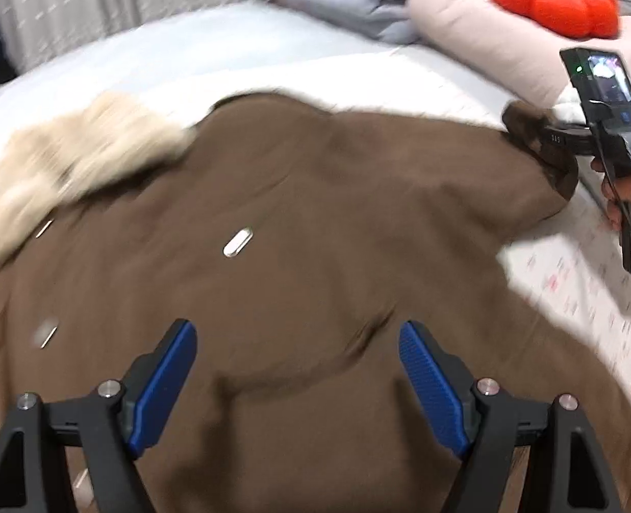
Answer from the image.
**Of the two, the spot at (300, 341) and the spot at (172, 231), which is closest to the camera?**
The spot at (300, 341).

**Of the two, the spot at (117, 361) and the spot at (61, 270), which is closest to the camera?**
The spot at (117, 361).

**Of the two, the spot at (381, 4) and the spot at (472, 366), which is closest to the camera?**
The spot at (472, 366).

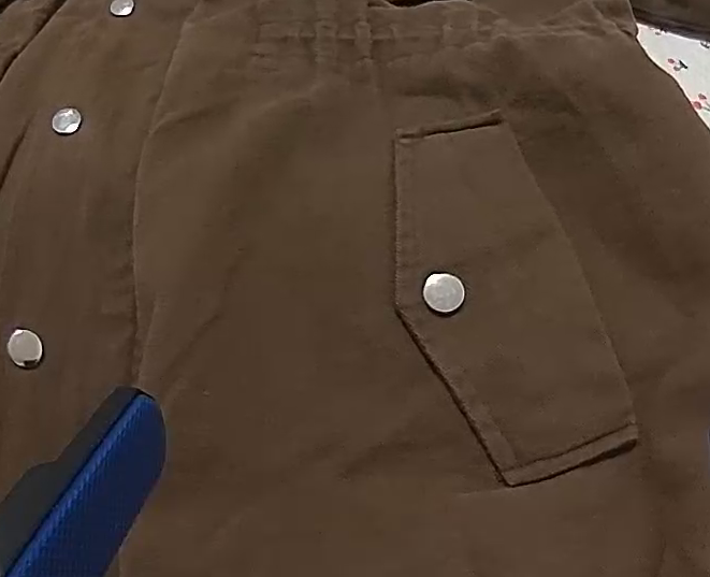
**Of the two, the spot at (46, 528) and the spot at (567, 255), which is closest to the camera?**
The spot at (46, 528).

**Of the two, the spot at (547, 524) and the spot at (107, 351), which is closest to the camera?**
The spot at (547, 524).

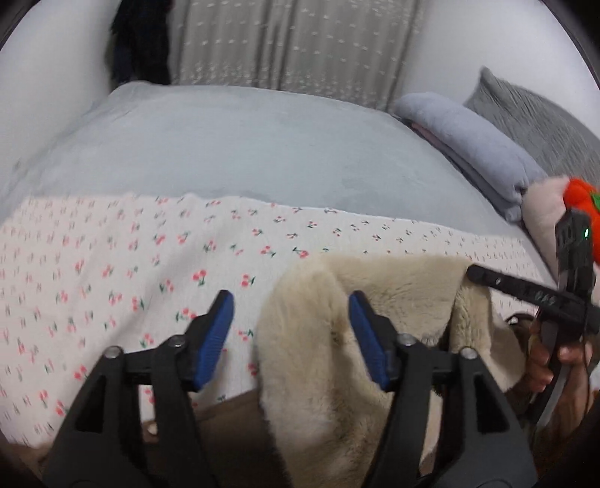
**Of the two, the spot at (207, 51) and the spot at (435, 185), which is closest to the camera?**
The spot at (435, 185).

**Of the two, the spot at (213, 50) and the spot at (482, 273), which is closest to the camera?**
The spot at (482, 273).

